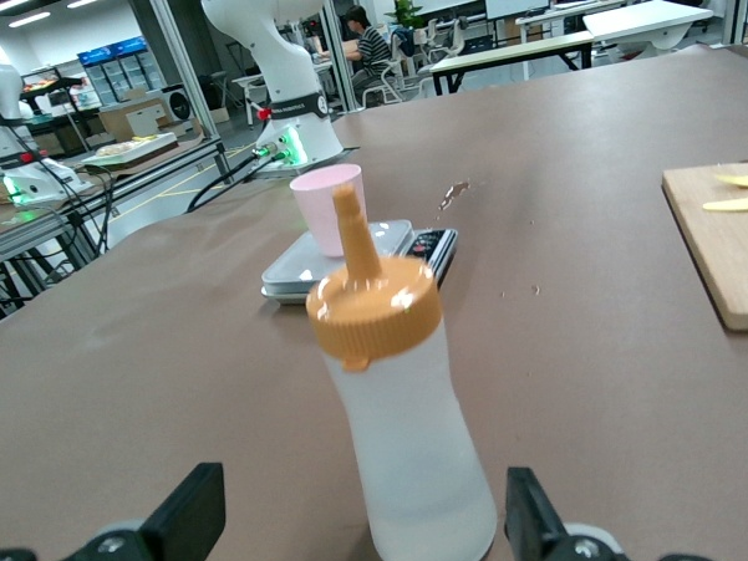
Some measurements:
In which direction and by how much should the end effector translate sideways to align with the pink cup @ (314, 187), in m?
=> left 0.080
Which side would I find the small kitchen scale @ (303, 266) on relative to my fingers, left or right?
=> left
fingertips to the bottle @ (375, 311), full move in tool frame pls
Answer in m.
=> right 0.001 / up 0.054 / forward 0.017
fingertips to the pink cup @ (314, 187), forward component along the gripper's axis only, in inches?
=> 14.7
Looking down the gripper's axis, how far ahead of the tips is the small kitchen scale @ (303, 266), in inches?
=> 14.9
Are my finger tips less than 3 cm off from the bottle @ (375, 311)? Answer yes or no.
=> No
